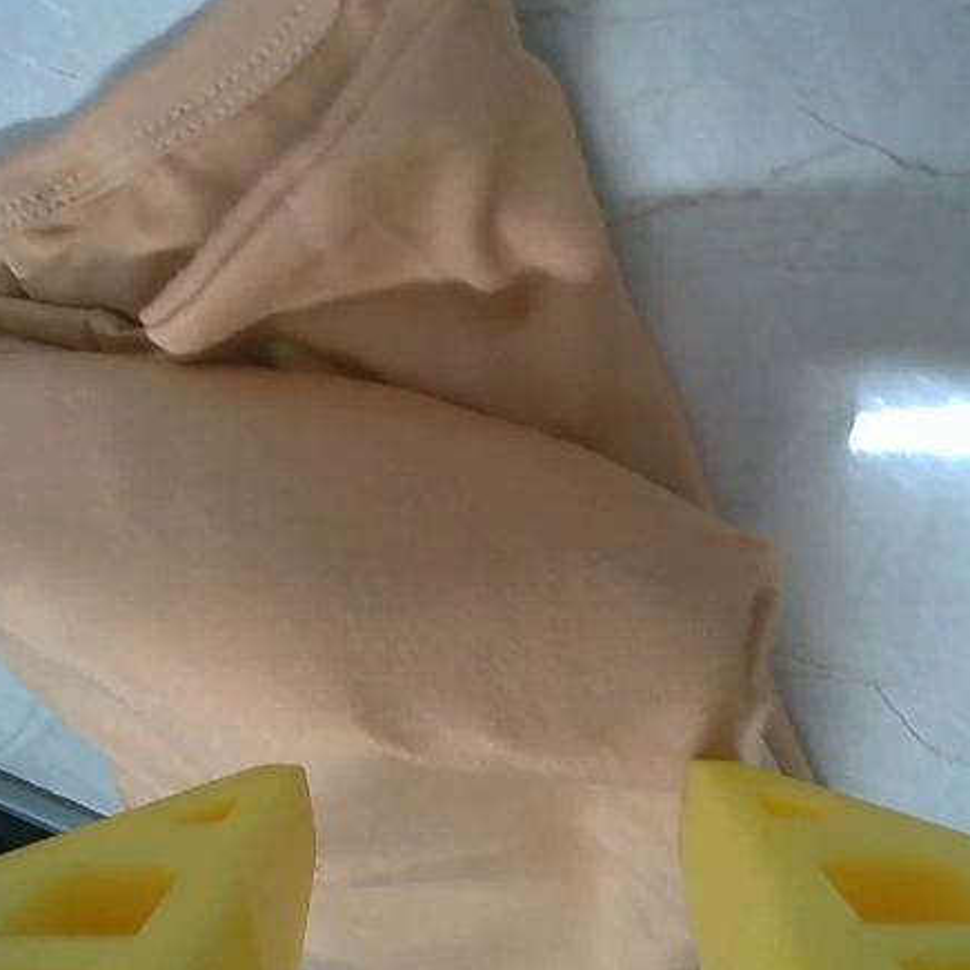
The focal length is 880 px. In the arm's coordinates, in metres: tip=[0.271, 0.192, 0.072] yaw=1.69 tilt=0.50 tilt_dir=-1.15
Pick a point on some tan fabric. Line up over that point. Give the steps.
Tan fabric: at (259, 408)
Going straight down, the gripper lands at: (574, 669)
Gap right in the image ≈ -0.059 m
Gap up in the image ≈ 0.015 m
Image right, in the arm's axes = (cos(yaw), sin(yaw)) = (cos(1.69), sin(1.69)) = (-0.119, 0.993)
Image up, in the arm's axes = (-sin(yaw), cos(yaw)) = (-0.993, -0.119)
Move = gap right × image right + gap up × image up = -0.059 × (-0.119, 0.993) + 0.015 × (-0.993, -0.119) = (-0.008, -0.060) m
New position = tip + move = (0.271, 0.192) + (-0.008, -0.060) = (0.263, 0.132) m
Distance to move = √((-0.008)² + (-0.060)²) = 0.061 m
Already lined up (within 0.02 m)? 0.061 ≥ 0.02, so no
